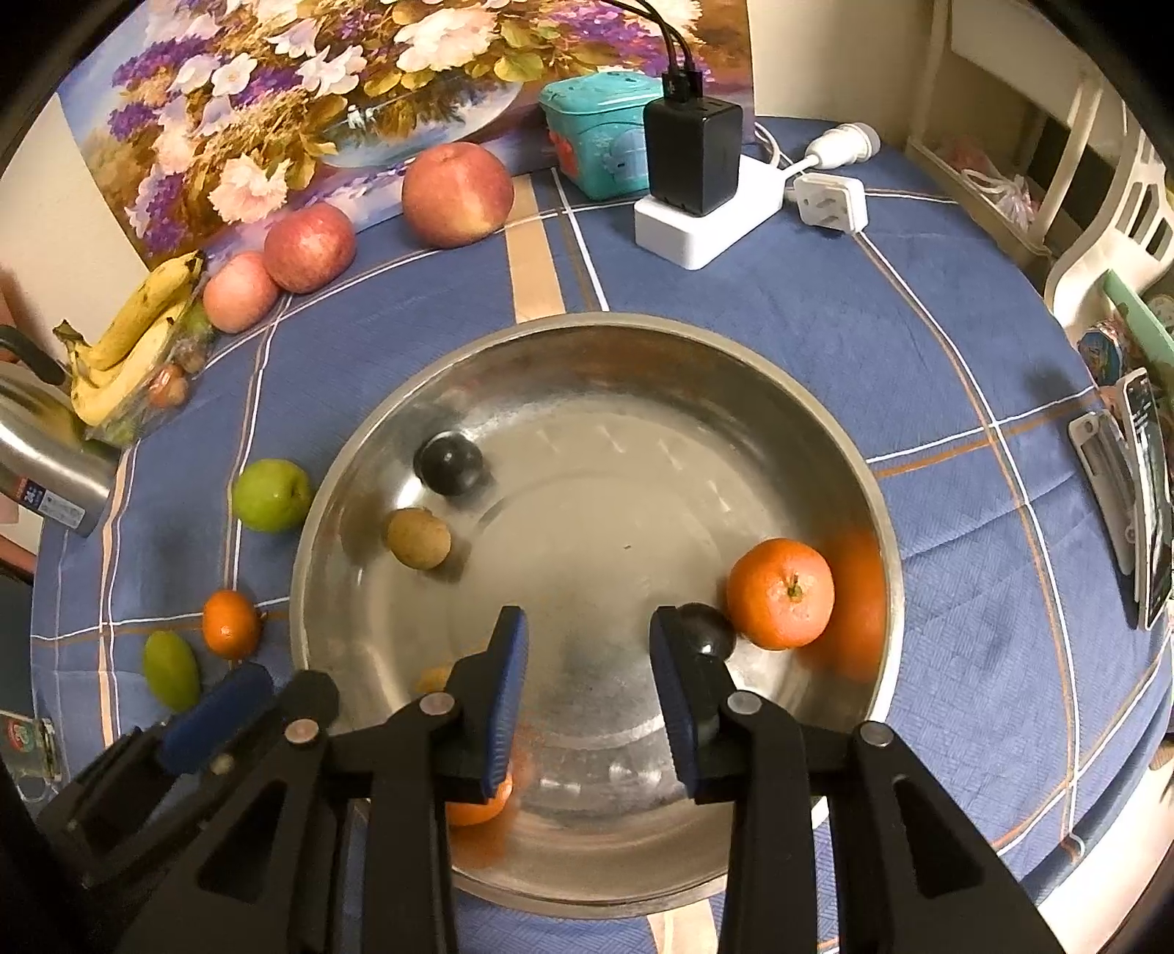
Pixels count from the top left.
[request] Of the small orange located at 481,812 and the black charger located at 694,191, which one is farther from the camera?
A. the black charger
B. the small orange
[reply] A
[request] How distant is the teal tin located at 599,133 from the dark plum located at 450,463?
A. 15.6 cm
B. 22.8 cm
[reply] B
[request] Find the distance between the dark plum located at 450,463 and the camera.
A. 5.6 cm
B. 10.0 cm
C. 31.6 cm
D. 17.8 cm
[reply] D
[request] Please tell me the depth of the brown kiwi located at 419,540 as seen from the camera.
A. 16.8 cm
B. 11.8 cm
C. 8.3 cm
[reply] A
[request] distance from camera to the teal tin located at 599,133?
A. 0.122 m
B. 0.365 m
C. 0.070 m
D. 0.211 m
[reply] D
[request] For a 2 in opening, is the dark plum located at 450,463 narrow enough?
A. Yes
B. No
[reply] A
